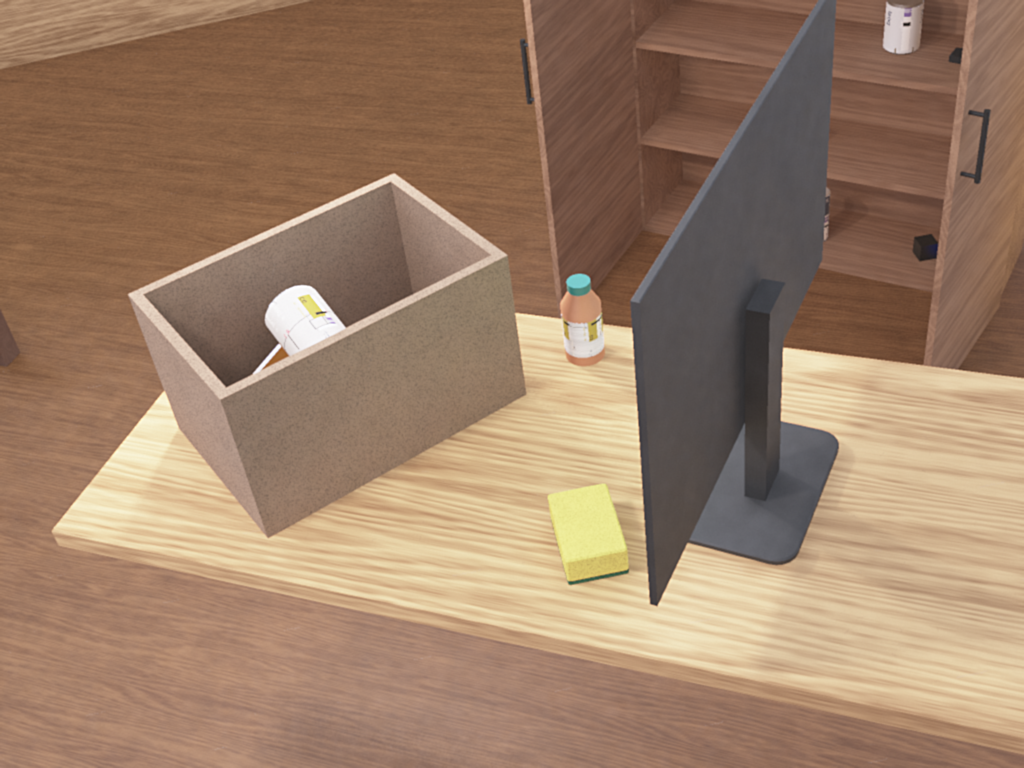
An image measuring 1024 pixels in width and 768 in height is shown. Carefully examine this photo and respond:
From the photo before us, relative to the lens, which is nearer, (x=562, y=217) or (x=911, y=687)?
(x=911, y=687)

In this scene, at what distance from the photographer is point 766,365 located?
1343 millimetres

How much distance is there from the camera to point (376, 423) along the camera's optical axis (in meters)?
1.541

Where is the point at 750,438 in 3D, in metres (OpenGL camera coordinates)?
(0.262, -0.060, -1.419)

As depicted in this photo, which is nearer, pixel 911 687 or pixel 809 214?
pixel 911 687

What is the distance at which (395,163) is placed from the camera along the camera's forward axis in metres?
3.616

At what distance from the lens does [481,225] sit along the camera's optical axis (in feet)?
10.925

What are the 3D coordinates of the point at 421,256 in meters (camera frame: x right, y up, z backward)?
(-0.120, 0.170, -1.720)

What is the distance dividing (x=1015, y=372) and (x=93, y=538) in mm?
1929

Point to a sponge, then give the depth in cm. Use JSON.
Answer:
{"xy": [588, 534], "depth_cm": 142.2}

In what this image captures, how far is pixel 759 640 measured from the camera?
4.392ft

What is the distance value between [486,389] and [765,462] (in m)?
0.376

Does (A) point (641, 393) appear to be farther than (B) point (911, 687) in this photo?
No

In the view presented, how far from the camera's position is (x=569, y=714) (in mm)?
2173

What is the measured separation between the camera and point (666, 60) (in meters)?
3.078

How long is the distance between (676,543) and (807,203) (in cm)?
46.2

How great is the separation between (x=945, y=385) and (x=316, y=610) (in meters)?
1.281

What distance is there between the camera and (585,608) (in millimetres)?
1396
